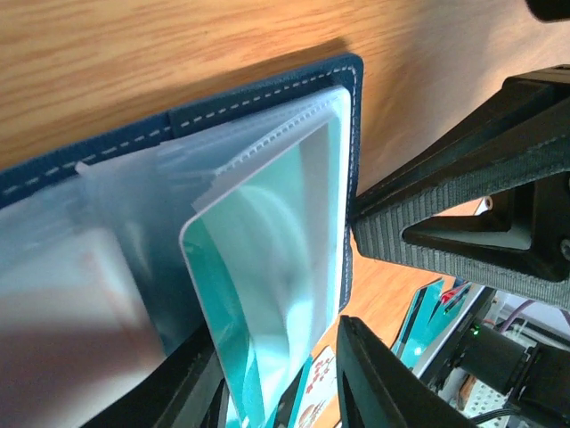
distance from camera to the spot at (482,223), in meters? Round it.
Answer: Estimated at 0.14 m.
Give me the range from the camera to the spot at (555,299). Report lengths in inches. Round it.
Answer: Around 4 in.
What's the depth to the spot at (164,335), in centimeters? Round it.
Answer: I'd say 8 cm.
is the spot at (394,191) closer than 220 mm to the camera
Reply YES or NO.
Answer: YES
